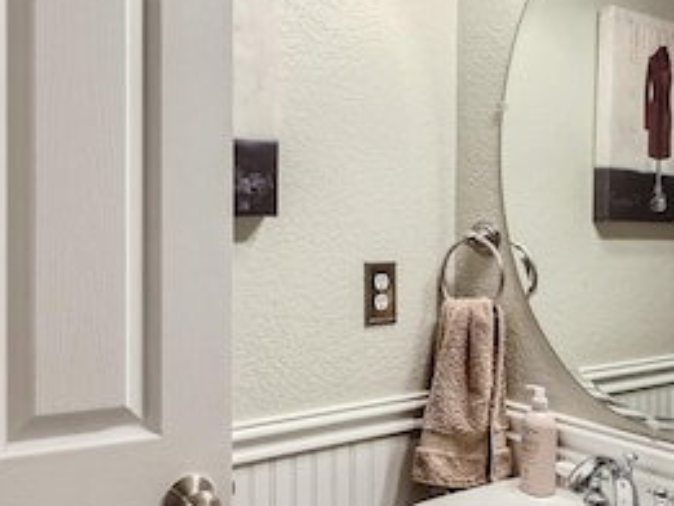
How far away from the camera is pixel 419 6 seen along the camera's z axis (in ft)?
5.47

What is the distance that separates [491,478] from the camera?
62.8 inches

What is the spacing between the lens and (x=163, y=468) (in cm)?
103

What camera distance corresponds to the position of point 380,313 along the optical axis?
163 centimetres

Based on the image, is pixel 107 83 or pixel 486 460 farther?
pixel 486 460

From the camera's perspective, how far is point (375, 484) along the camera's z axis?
5.38 feet

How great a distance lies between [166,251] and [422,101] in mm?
822

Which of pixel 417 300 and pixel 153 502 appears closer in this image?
pixel 153 502

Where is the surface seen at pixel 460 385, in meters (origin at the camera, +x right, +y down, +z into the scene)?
(0.22, 0.24, 1.59)

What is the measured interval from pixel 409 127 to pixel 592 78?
0.35 meters

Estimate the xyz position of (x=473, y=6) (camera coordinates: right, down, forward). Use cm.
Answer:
(27, -49, 170)

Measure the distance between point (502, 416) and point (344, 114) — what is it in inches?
24.9

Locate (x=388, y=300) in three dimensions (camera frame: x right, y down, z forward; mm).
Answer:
(96, 89, 1634)

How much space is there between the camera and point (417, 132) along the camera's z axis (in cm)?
168

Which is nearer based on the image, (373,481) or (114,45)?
(114,45)

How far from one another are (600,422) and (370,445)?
0.41m

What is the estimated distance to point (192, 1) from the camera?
1025 mm

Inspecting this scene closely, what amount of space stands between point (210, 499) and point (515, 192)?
0.87m

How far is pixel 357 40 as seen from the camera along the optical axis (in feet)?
5.17

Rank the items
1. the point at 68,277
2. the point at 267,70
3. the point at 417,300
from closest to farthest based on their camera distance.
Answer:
1. the point at 68,277
2. the point at 267,70
3. the point at 417,300

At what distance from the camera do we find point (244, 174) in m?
1.40

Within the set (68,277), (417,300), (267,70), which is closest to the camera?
(68,277)

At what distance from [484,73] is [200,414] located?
95 centimetres
